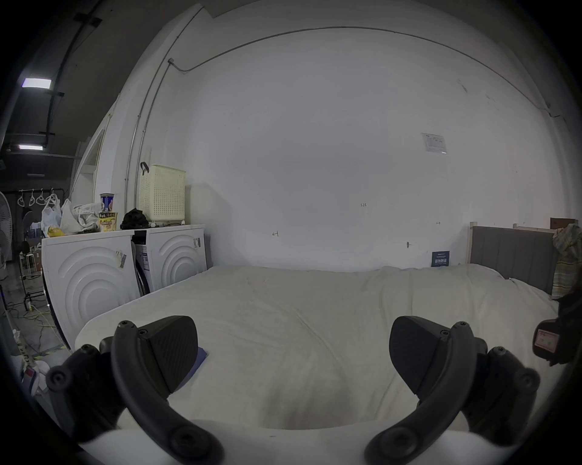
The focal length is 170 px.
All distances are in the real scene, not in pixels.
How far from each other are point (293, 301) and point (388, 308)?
1.259 ft

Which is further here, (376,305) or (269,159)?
(269,159)

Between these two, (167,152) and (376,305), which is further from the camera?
(167,152)

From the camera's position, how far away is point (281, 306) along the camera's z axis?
2.092 feet

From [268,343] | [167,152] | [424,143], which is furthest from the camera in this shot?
[167,152]

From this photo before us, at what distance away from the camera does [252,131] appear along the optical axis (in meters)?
1.29

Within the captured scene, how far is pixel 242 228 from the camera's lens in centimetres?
136.1

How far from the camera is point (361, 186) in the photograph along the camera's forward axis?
1115 mm

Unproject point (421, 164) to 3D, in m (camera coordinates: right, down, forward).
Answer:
(0.967, -0.509, 0.984)

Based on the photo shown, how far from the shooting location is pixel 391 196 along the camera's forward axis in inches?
42.02

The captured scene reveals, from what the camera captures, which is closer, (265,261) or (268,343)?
(268,343)

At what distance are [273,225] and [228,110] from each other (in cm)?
123.5

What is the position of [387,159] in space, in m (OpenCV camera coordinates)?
(0.697, -0.536, 1.051)

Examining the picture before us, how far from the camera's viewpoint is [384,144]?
41.16 inches

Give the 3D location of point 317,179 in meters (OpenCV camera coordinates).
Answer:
(0.187, -0.387, 1.189)

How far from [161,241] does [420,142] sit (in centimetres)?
195.5

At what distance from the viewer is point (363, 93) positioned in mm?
1036

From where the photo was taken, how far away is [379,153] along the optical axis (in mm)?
1062

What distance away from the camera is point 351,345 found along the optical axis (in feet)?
1.29

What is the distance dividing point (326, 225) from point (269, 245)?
449 mm

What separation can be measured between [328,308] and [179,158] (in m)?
1.98

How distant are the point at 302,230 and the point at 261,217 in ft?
1.10

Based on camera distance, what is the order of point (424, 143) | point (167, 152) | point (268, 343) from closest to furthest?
point (268, 343)
point (424, 143)
point (167, 152)
